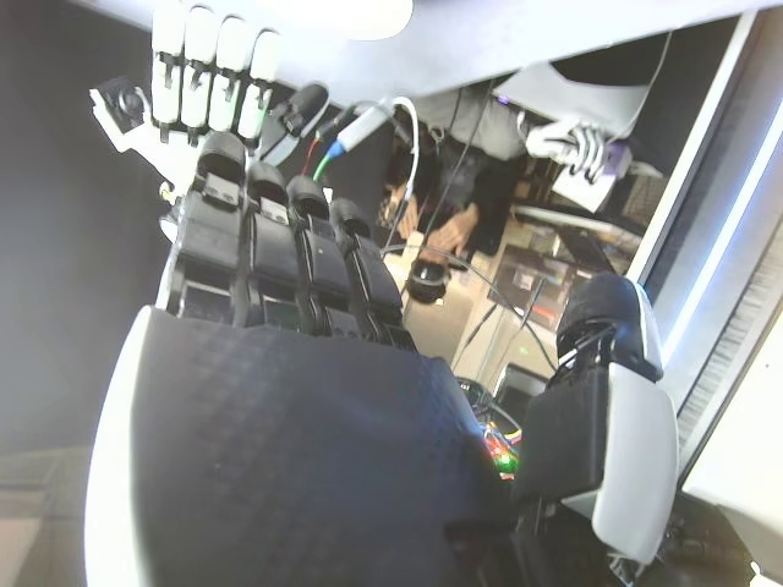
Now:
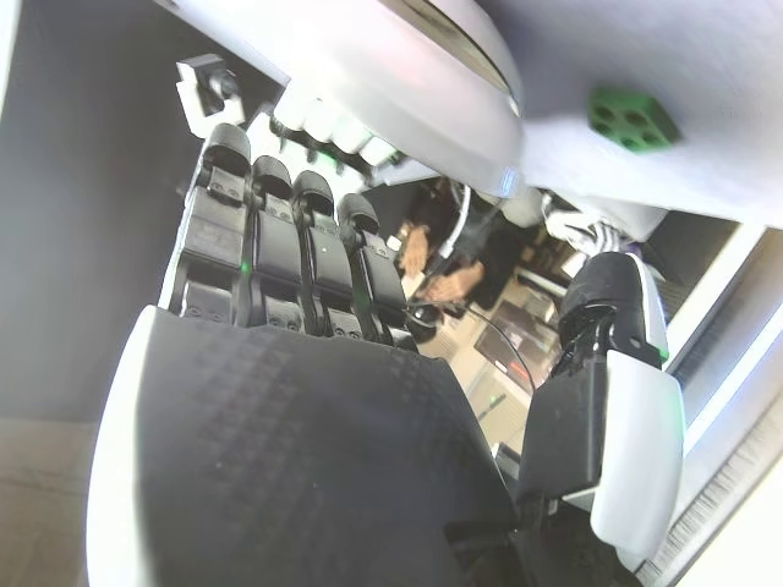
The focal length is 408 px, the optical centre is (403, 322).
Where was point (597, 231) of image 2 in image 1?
[578, 137]
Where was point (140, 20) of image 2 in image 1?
[63, 25]
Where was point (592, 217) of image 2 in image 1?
[570, 122]
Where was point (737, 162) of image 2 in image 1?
out of view
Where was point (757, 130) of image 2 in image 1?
out of view
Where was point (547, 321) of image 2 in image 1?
[555, 254]
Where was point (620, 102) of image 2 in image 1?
out of view
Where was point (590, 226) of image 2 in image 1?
[569, 133]
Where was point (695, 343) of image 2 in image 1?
[684, 203]
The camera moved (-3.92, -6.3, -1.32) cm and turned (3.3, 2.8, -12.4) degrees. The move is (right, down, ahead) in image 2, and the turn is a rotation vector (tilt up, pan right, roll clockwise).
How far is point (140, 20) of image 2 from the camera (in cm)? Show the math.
Same point in image 1: (63, 25)
Lens distortion: too large to triangulate
Depth ≈ 68.7 cm
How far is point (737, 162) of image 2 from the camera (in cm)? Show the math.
Same point in image 1: out of view, so can't triangulate
Depth ≈ 22.2 cm
